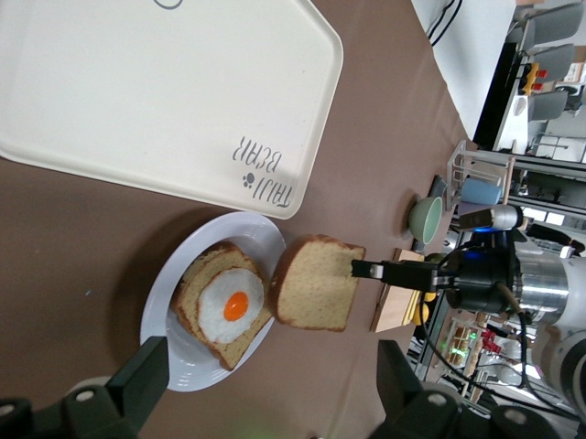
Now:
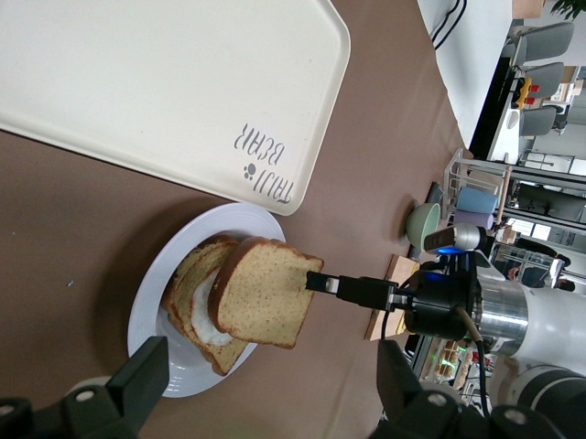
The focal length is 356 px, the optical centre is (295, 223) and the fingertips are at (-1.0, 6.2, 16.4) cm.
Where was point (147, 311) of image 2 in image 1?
[157, 314]
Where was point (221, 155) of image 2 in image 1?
[220, 167]
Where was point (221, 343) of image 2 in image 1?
[227, 341]
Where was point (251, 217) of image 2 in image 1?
[250, 224]
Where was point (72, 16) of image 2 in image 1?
[79, 57]
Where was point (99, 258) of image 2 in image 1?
[112, 269]
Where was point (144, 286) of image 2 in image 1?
[153, 292]
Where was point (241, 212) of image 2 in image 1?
[241, 220]
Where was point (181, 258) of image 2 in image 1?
[187, 265]
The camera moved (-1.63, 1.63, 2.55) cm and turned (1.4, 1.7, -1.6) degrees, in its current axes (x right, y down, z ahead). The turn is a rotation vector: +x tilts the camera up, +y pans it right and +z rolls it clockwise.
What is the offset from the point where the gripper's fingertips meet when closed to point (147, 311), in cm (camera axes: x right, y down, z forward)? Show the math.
Same point in image 1: (157, 314)
Lens distortion: small
Without the rotation = (157, 314) rotated by (-1.4, -1.7, 1.6) degrees = (141, 320)
Parallax in y = 320 - 311 = 9 px, too small to triangulate
Depth by eye ≈ 31.3 cm
Right of the camera = (x - centre x) × depth / focal length = (147 - 295) × 31.3 / 356 = -13.0 cm
Down from the camera = (y - centre y) × depth / focal length = (311 - 223) × 31.3 / 356 = 7.7 cm
Offset = (right, down, depth) - fingertips = (-13.0, 7.7, 31.3) - (-1.0, 6.2, 16.4) = (-12.0, 1.5, 14.9) cm
Between the fingers? no
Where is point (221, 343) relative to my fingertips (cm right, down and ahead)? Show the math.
Same point in image 1: (227, 341)
Lens distortion: small
Without the rotation = (227, 341) rotated by (-1.4, -1.7, 1.6) degrees = (212, 349)
Parallax in x = 212 - 221 = -9 px, too small to triangulate
Depth by eye ≈ 39.0 cm
Right of the camera = (x - centre x) × depth / focal length = (221 - 295) × 39.0 / 356 = -8.1 cm
Down from the camera = (y - centre y) × depth / focal length = (343 - 223) × 39.0 / 356 = 13.1 cm
Offset = (right, down, depth) - fingertips = (-8.1, 13.1, 39.0) - (-1.0, 6.2, 16.4) = (-7.1, 6.9, 22.6) cm
Between the fingers? no
